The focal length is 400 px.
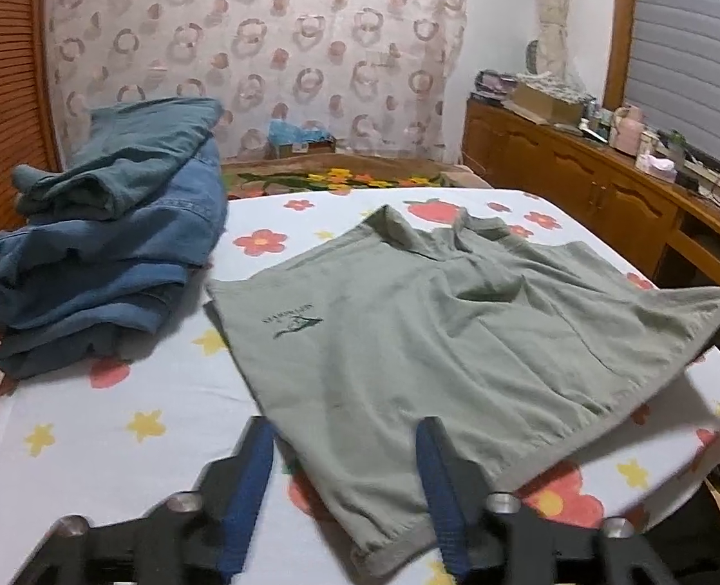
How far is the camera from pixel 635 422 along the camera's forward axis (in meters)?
0.23

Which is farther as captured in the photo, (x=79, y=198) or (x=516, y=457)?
(x=79, y=198)

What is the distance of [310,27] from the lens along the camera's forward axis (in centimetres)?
174.5

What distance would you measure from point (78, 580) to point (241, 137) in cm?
221.0

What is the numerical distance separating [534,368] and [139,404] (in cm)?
27.4

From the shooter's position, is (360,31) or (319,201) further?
(360,31)

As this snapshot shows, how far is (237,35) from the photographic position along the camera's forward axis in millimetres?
1662

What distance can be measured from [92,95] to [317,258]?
2069mm

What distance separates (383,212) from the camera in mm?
412

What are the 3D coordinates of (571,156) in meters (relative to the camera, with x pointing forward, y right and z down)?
(1.524, 0.933, -0.621)

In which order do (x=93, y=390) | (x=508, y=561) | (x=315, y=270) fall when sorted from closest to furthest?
(x=508, y=561)
(x=93, y=390)
(x=315, y=270)

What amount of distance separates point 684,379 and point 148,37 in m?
2.29

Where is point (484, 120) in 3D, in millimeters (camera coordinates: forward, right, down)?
(2074, 714, -995)

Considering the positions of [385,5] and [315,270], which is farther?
[385,5]

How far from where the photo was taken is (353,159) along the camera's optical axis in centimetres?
153.1

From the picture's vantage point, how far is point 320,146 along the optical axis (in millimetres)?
1884

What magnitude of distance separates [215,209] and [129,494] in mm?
232

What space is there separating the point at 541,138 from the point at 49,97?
2000 millimetres

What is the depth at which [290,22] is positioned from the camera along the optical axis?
5.601ft

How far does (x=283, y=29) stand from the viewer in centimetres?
171.7

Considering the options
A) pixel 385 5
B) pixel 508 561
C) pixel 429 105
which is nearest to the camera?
pixel 508 561

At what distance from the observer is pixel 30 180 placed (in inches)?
8.50

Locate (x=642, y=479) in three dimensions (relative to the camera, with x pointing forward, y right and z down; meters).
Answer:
(0.190, 0.186, 0.115)
